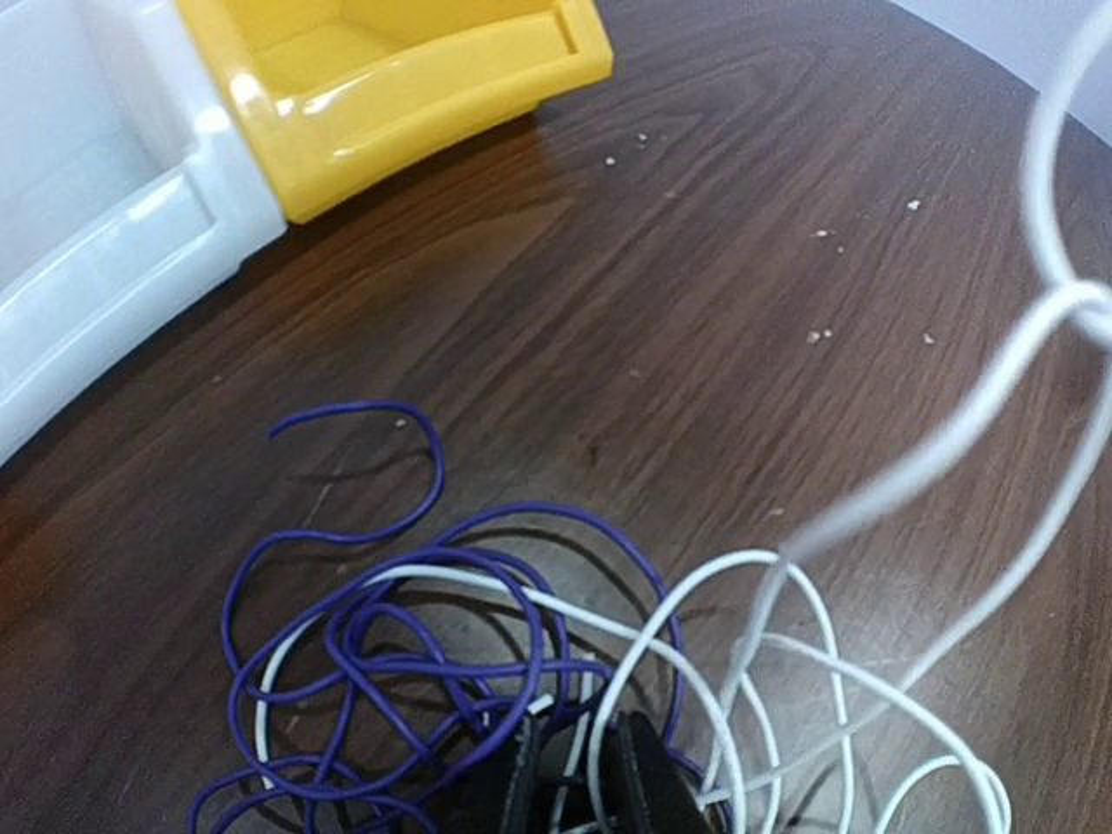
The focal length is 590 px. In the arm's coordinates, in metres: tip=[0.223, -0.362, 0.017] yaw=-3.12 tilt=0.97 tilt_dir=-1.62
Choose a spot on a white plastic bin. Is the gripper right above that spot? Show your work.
White plastic bin: at (136, 198)
Where the gripper would land: (575, 738)
Error right in the image ≈ -0.103 m
Error up in the image ≈ 0.094 m
Image right, in the arm's axes = (cos(yaw), sin(yaw)) = (cos(-3.12), sin(-3.12)) = (-1.000, -0.022)
Image up, in the arm's axes = (-sin(yaw), cos(yaw)) = (0.022, -1.000)
Move = error right × image right + error up × image up = -0.103 × (-1.000, -0.022) + 0.094 × (0.022, -1.000) = (0.105, -0.092) m
Target = tip + move = (0.223, -0.362) + (0.105, -0.092) = (0.328, -0.454) m
Length of the move = √(0.105² + (-0.092)²) = 0.140 m
Lined up (within 0.02 m)? 0.140 ≥ 0.02, so no
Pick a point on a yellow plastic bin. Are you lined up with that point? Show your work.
Yellow plastic bin: at (344, 91)
Where the gripper would land: (575, 738)
Error right in the image ≈ -0.062 m
Error up in the image ≈ 0.133 m
Image right, in the arm's axes = (cos(yaw), sin(yaw)) = (cos(-3.12), sin(-3.12)) = (-1.000, -0.022)
Image up, in the arm's axes = (-sin(yaw), cos(yaw)) = (0.022, -1.000)
Move = error right × image right + error up × image up = -0.062 × (-1.000, -0.022) + 0.133 × (0.022, -1.000) = (0.065, -0.132) m
Target = tip + move = (0.223, -0.362) + (0.065, -0.132) = (0.288, -0.494) m
Length of the move = √(0.065² + (-0.132)²) = 0.147 m
Lined up (within 0.02 m)? 0.147 ≥ 0.02, so no
